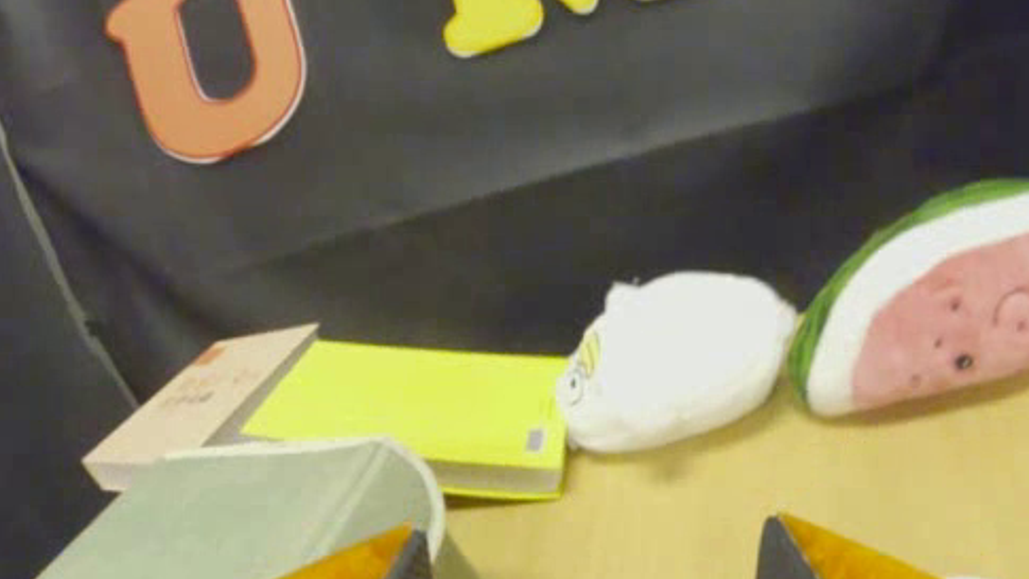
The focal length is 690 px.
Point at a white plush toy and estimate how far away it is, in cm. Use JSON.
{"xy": [682, 357], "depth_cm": 46.9}
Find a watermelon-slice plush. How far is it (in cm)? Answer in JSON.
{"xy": [989, 293], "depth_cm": 40.9}
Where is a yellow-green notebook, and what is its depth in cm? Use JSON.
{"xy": [425, 406], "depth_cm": 51.9}
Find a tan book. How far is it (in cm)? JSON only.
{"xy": [200, 406], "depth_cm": 51.8}
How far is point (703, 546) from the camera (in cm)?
38.9
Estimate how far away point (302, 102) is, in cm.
72.9
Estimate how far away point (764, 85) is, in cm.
66.5
